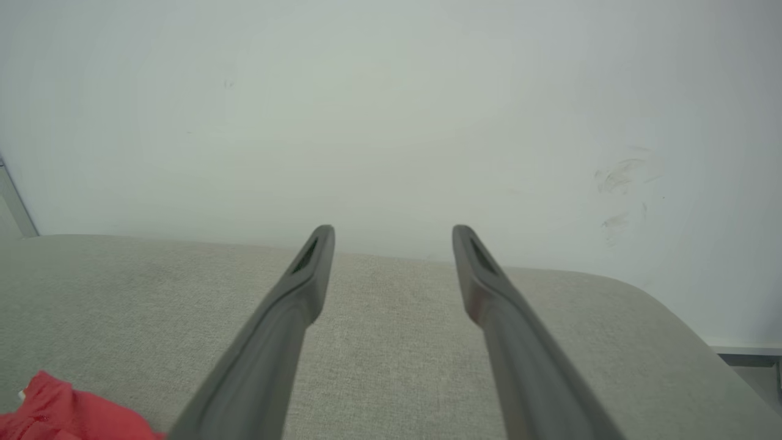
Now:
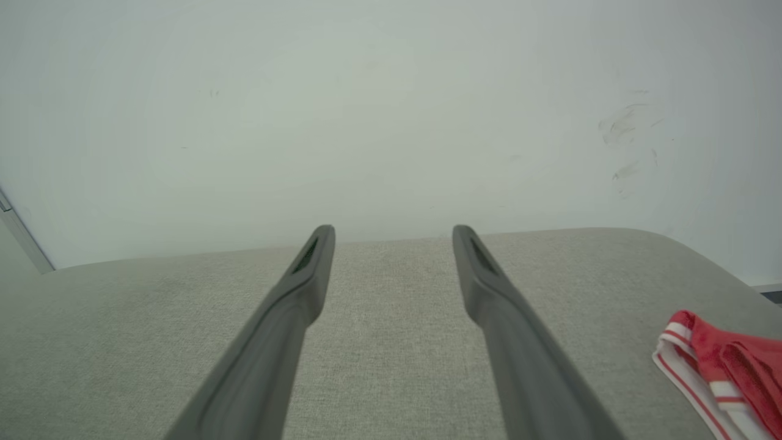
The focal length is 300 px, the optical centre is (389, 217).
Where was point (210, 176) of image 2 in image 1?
[211, 165]
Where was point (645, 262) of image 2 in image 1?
[621, 316]
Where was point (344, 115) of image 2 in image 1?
[354, 127]
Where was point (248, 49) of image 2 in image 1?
[269, 49]
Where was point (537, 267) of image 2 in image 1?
hidden
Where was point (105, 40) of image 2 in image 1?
[127, 16]
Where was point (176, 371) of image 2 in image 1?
[154, 364]
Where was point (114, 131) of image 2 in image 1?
[122, 106]
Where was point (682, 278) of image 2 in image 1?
[653, 337]
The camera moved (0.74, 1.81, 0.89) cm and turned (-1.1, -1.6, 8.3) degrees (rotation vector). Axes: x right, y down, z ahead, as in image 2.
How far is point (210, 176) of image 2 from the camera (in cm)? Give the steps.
In image 1: (211, 165)
Lens distortion: small
Corrected for the turn = (211, 165) rotated by (1.1, 1.6, -8.3) degrees = (216, 185)
Parallax in y = 185 - 176 = 9 px, too small to triangulate
Estimated depth ≈ 62.1 cm
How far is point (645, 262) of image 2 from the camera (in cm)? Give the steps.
In image 1: (621, 316)
Lens distortion: too large to triangulate
Estimated depth ≈ 34.0 cm
